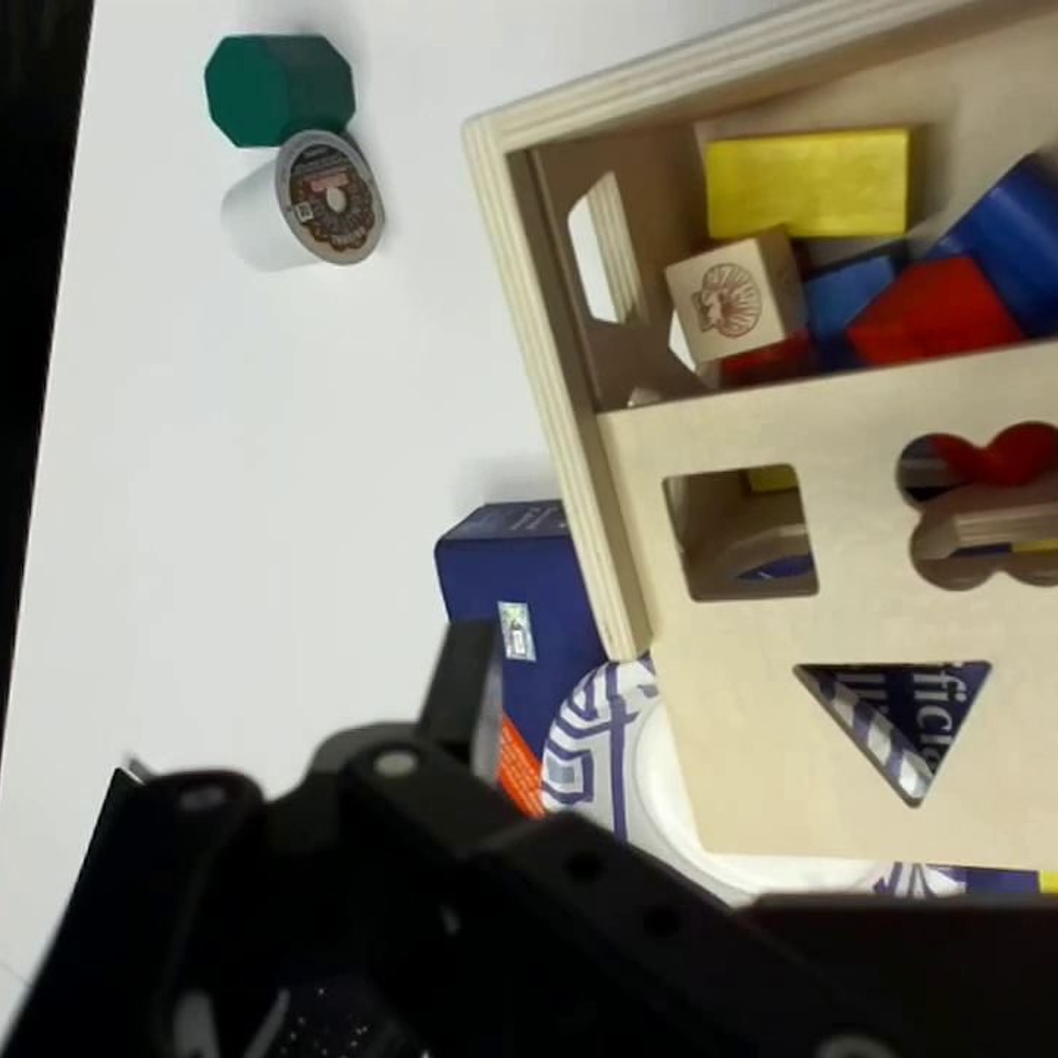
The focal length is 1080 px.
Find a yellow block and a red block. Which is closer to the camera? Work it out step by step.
Yellow block: at (810, 184), depth ≈ 33.2 cm
Red block: at (932, 313), depth ≈ 29.9 cm
Depths: 29.9 < 33.2
Closer: red block
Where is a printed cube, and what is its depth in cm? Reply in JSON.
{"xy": [729, 297], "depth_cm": 31.5}
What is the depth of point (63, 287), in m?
0.524
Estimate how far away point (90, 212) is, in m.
0.499
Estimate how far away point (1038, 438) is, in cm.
28.2
